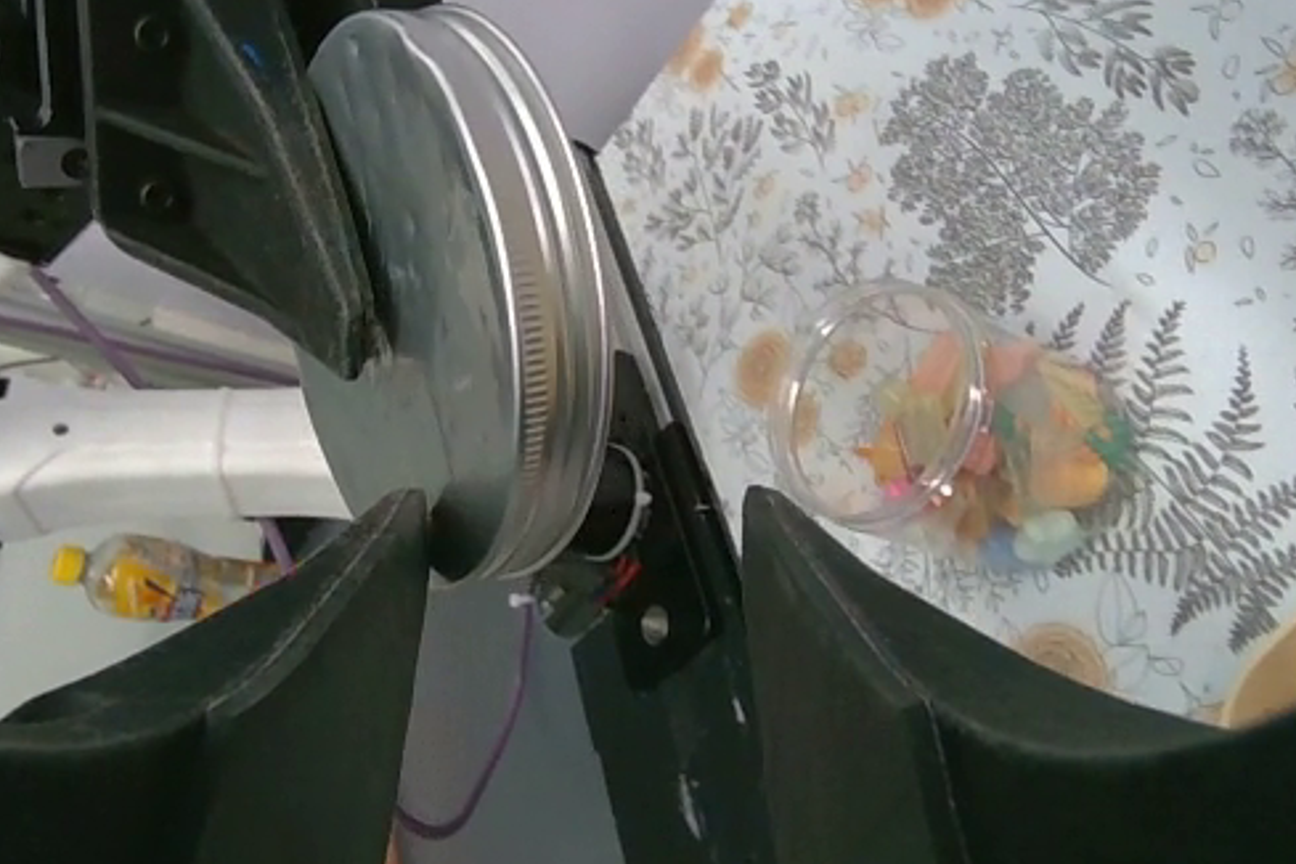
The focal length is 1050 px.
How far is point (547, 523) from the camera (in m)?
0.142
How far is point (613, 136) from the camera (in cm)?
71.8
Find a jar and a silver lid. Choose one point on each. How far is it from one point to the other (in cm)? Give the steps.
Jar: at (939, 433), depth ≈ 37.1 cm
Silver lid: at (478, 409), depth ≈ 13.8 cm
Difference across the image ≈ 13.9 cm
Depth difference = 37.1 − 13.8 = 23.3 cm
Total distance = √(difference across the image² + depth difference²) = √(13.9² + 23.3²) = 27.1 cm
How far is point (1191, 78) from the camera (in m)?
0.383
